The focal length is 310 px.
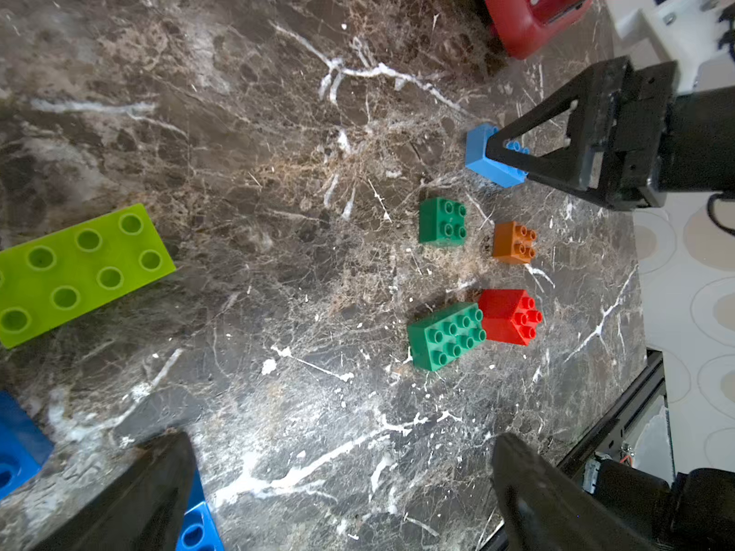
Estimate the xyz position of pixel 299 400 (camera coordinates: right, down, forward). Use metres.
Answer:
(-0.043, 0.073, 0.190)

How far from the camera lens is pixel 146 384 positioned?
143 mm

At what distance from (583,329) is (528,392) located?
0.454 ft

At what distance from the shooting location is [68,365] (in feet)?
0.411

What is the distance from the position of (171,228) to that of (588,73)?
0.865 ft

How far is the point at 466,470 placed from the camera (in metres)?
0.282

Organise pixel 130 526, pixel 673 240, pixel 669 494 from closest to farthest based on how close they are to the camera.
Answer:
pixel 130 526
pixel 669 494
pixel 673 240

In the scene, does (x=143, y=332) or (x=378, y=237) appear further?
(x=378, y=237)

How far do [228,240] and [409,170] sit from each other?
0.498ft

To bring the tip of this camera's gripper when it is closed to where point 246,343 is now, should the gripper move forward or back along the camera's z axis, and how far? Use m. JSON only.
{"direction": "forward", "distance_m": 0.077}

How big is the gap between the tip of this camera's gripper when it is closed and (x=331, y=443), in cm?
12.2

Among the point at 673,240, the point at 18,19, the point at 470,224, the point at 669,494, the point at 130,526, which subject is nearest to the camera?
the point at 130,526

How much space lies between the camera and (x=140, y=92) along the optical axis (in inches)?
5.68

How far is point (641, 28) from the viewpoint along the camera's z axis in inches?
9.10

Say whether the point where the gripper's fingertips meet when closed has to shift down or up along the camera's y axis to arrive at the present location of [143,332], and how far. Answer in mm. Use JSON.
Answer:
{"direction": "up", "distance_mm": 24}

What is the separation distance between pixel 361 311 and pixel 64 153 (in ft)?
0.586

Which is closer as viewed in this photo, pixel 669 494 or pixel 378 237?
pixel 378 237

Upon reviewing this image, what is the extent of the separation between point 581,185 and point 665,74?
0.069 m

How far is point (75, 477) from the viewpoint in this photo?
12.6 centimetres

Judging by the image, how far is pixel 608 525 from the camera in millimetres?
66

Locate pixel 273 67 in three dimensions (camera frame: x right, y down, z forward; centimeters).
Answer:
(-5.9, -12.0, 18.6)

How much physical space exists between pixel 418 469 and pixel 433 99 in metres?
0.285

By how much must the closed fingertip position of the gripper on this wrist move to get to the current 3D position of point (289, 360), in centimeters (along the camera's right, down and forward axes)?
(-4.0, -0.1, 9.3)

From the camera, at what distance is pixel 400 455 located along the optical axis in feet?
0.781

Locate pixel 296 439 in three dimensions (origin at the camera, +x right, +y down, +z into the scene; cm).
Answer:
(-4.5, 9.6, 18.9)

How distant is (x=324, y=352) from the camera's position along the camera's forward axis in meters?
0.202

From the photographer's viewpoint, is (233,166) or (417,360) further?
(417,360)
